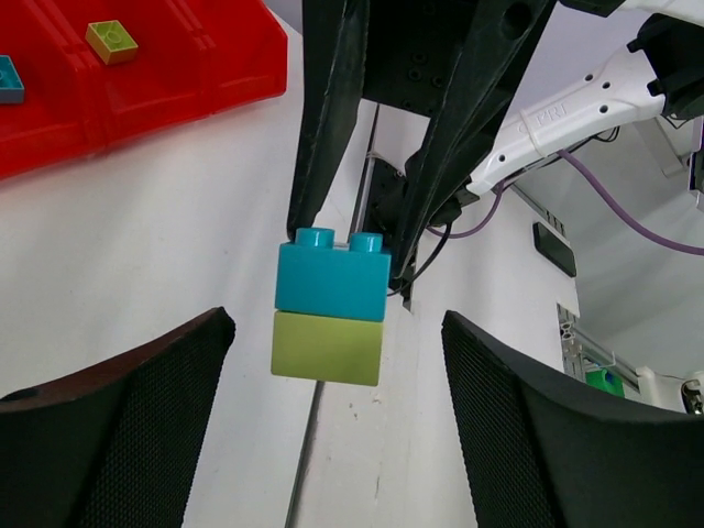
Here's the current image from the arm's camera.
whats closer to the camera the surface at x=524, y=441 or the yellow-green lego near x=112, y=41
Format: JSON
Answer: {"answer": "surface at x=524, y=441"}
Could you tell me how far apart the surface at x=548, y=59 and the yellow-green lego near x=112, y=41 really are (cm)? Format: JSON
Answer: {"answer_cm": 60.6}
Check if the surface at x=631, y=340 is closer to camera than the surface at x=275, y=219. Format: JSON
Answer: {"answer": false}
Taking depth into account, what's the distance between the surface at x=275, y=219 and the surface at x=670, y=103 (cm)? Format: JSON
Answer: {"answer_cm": 40.1}
